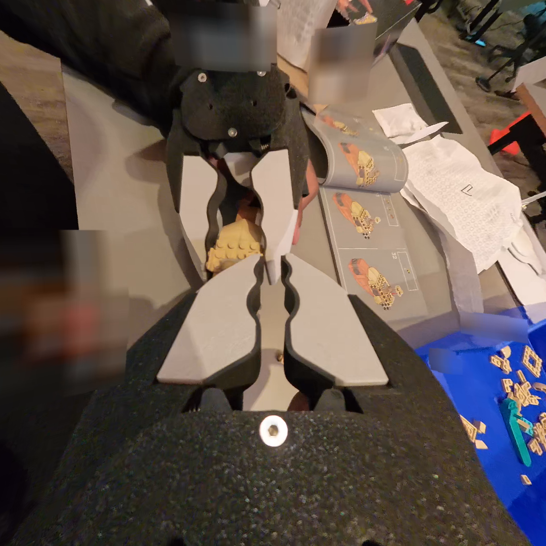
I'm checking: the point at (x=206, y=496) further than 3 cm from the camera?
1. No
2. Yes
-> 2
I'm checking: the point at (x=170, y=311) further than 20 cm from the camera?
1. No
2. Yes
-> 1
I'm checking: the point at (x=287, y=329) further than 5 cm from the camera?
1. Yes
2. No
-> 1
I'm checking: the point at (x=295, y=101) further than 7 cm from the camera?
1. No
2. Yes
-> 2
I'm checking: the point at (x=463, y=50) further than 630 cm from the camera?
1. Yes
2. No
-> 2
